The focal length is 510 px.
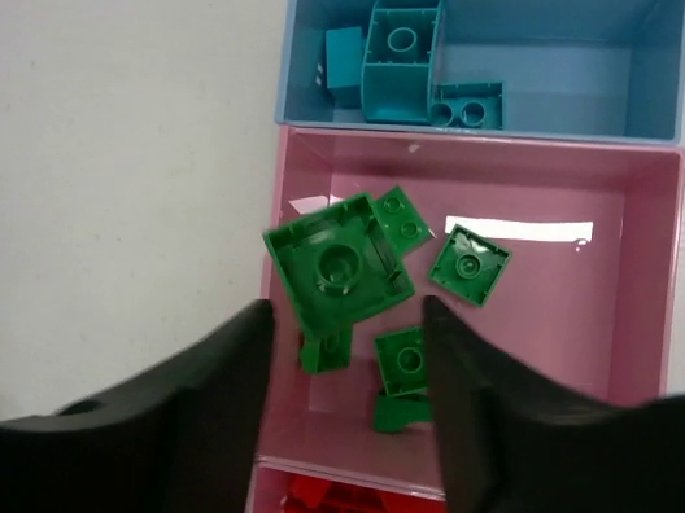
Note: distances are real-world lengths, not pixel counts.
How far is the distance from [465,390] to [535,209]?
0.683 feet

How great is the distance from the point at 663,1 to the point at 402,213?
14.9 centimetres

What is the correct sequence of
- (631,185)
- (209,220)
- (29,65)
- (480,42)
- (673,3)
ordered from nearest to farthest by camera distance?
1. (673,3)
2. (631,185)
3. (480,42)
4. (209,220)
5. (29,65)

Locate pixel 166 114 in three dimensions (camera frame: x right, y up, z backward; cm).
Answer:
(-11.0, 8.9, -32.4)

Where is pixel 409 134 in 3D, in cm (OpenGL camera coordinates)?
(2.9, 5.3, -21.9)

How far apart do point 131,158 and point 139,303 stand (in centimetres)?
9.2

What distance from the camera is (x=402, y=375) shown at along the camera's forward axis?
0.26 meters

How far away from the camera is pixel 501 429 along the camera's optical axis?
6.0 centimetres

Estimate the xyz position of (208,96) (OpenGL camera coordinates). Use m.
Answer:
(-0.083, 0.099, -0.317)

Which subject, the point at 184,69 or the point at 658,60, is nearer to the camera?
the point at 658,60

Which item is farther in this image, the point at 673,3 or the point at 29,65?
the point at 29,65

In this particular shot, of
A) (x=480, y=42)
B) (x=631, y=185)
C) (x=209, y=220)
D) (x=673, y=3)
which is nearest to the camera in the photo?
(x=673, y=3)

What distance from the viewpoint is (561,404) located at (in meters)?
0.07

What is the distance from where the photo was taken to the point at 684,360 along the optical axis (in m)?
0.25

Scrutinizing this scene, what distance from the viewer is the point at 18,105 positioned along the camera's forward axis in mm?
350

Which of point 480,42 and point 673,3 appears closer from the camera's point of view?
point 673,3

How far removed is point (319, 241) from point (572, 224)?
179 mm

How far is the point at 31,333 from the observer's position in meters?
0.34

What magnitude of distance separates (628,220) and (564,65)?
0.294 feet

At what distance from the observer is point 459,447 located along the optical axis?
0.286 ft

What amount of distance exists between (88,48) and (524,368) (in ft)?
1.16

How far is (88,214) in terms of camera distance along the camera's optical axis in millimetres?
335

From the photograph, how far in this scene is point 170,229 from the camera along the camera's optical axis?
0.32 meters
